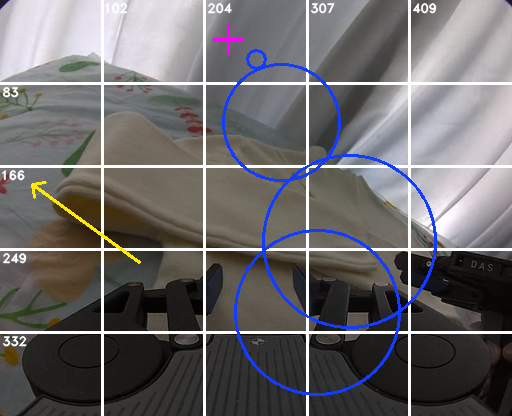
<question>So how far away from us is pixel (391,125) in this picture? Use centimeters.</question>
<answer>~38.9 centimetres.</answer>
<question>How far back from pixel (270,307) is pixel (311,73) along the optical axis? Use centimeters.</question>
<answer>~17.2 centimetres.</answer>
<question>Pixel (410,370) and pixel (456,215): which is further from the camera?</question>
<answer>Pixel (456,215).</answer>
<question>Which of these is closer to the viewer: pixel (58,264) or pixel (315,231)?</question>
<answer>Pixel (58,264).</answer>
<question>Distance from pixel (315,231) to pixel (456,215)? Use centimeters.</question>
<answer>~55.0 centimetres.</answer>
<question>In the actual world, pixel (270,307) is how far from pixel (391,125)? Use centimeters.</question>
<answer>~40.7 centimetres.</answer>
